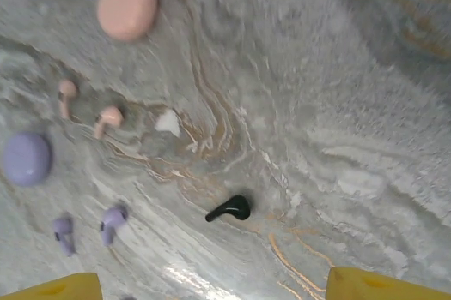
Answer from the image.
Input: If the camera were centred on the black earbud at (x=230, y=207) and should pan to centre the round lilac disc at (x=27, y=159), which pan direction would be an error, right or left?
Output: right
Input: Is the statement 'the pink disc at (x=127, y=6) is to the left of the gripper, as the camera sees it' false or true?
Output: true
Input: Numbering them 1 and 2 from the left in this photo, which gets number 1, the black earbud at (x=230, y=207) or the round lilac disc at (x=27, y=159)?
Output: the round lilac disc
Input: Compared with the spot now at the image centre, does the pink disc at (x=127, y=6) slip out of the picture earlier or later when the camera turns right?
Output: earlier
